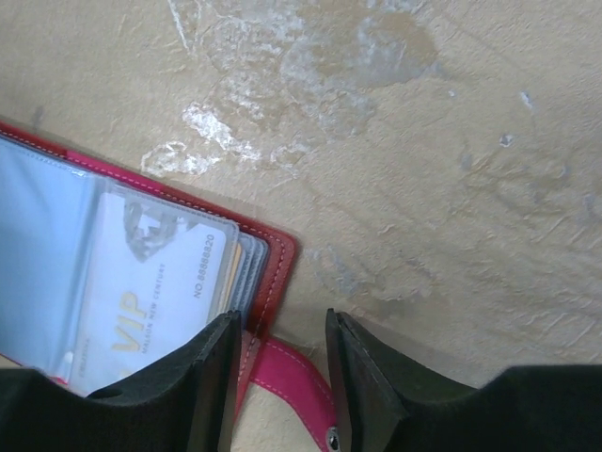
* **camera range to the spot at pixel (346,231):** 149mm
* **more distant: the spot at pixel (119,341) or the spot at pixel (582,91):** the spot at pixel (119,341)
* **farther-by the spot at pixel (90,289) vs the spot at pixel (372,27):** 26mm
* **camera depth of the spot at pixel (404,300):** 148mm
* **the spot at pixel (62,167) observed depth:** 160mm
